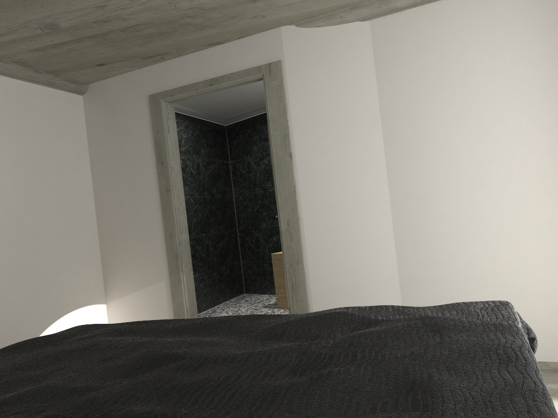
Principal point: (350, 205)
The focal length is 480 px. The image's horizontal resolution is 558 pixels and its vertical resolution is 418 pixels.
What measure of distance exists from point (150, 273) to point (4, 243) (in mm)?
1208

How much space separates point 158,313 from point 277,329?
3.24 meters

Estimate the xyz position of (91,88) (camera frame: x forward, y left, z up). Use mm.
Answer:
(4874, 2652, 1194)

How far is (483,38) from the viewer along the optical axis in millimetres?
3424

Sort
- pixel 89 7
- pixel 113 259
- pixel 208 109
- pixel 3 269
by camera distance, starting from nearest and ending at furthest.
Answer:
pixel 89 7, pixel 3 269, pixel 113 259, pixel 208 109

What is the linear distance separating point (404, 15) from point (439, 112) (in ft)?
2.63

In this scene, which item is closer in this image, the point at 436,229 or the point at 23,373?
the point at 23,373

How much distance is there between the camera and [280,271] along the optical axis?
20.6ft

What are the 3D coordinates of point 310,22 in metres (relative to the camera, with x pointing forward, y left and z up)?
(3.86, 0.32, 1.49)

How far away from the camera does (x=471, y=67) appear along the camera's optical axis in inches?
137

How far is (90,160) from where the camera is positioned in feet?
16.2

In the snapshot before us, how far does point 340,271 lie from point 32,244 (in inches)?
108

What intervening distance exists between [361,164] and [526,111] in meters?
1.29

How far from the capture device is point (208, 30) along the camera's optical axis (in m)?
3.86

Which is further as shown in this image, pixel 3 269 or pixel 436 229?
pixel 3 269

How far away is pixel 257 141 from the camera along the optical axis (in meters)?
7.37

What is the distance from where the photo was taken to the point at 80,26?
3.52 m

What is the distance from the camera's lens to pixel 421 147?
3.65 m

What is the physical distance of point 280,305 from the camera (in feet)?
20.7

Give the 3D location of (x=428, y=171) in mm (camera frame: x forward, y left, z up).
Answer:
(3631, -596, 258)

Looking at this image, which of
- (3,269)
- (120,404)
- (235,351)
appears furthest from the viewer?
(3,269)

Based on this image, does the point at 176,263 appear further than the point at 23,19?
Yes

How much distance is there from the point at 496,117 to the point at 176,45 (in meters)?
2.75
